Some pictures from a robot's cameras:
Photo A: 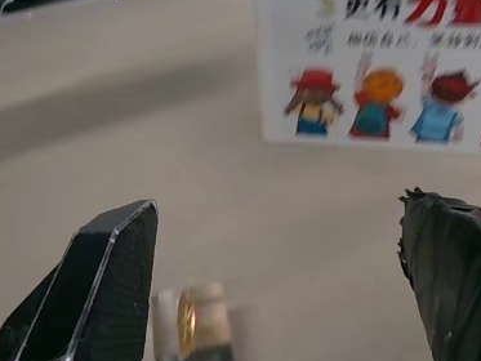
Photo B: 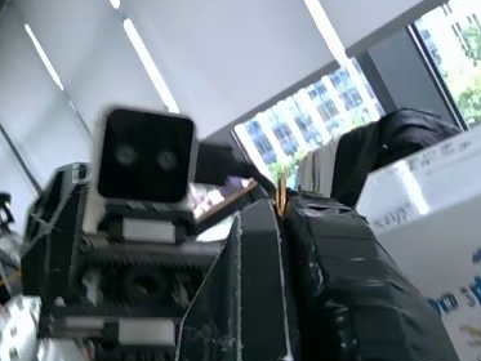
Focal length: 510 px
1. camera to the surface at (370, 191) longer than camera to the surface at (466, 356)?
yes
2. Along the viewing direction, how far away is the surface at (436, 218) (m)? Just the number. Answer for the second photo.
0.210
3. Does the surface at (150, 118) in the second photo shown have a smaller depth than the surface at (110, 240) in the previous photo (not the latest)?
no
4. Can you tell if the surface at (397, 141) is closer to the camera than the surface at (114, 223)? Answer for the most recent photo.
no
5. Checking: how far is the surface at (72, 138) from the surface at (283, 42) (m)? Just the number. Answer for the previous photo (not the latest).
0.147
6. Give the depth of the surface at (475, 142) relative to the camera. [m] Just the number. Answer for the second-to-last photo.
0.252
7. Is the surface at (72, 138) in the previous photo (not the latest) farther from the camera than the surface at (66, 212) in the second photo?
yes
